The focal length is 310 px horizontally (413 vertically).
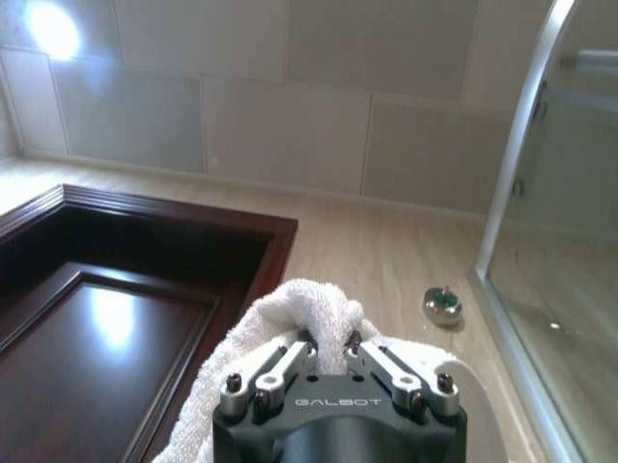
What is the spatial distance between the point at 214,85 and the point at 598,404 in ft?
3.873

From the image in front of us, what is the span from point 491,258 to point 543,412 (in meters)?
0.332

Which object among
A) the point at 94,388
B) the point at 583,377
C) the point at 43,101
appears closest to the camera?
the point at 583,377

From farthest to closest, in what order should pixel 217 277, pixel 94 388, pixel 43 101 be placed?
pixel 43 101 → pixel 217 277 → pixel 94 388

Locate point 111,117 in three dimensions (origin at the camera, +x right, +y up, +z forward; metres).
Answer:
(-0.781, 0.349, 1.221)

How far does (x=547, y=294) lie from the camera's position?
641 mm

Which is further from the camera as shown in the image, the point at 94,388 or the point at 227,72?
the point at 227,72

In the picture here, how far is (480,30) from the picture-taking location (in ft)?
3.100

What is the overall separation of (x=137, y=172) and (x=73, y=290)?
473 millimetres

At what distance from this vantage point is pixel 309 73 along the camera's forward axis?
1.060 m

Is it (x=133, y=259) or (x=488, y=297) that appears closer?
(x=488, y=297)

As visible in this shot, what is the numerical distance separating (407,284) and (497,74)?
590 millimetres

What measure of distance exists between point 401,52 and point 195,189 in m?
0.804

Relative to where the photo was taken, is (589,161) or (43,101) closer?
(589,161)

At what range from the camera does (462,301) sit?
0.794 meters

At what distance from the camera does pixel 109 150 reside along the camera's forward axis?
1270 millimetres

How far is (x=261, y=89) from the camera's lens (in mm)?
1102

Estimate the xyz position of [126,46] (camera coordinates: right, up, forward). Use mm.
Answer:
(-668, 512, 1125)

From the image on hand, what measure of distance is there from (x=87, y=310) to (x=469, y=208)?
4.020 ft

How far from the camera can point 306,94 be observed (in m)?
1.082

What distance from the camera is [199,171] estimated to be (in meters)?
1.238

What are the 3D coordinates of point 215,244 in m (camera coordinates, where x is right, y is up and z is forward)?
(-0.300, -0.019, 0.985)

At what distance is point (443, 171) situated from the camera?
3.584ft
